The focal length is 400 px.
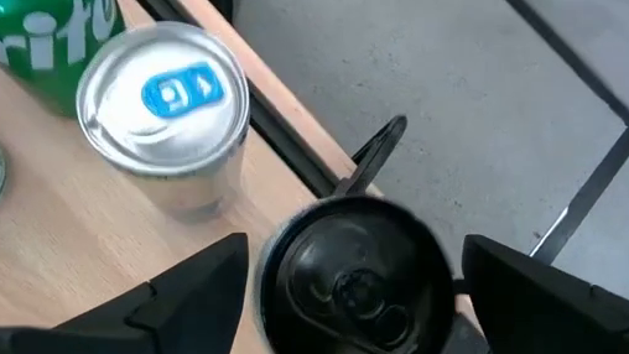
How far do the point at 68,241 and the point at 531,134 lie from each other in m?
1.371

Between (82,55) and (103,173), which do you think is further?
(103,173)

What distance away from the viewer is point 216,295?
82mm

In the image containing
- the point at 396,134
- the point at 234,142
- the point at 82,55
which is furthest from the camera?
the point at 396,134

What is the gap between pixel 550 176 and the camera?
1.264m

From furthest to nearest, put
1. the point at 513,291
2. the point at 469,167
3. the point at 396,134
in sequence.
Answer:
1. the point at 469,167
2. the point at 396,134
3. the point at 513,291

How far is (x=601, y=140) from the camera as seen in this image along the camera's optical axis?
1335 millimetres

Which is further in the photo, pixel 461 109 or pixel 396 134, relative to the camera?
pixel 461 109

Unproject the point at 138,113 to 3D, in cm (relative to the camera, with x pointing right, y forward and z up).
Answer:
(-5.4, 12.4, 2.0)

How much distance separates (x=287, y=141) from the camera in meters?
0.298

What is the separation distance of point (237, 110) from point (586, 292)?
0.105m

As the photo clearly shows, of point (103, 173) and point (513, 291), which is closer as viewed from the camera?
point (513, 291)

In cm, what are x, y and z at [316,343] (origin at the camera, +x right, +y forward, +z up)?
(0.0, 9.9, -4.2)

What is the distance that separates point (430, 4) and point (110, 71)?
4.692 ft

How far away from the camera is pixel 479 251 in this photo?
0.097 metres

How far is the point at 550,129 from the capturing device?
1312 mm

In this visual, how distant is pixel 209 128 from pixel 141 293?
0.069 meters

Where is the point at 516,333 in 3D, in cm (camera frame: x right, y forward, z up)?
(4.2, 8.2, -3.3)

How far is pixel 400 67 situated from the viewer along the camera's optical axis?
1275 millimetres

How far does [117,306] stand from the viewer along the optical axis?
65mm

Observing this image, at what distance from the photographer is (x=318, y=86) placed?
3.962 ft

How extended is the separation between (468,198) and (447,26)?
0.594 meters

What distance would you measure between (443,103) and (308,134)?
1.065 meters
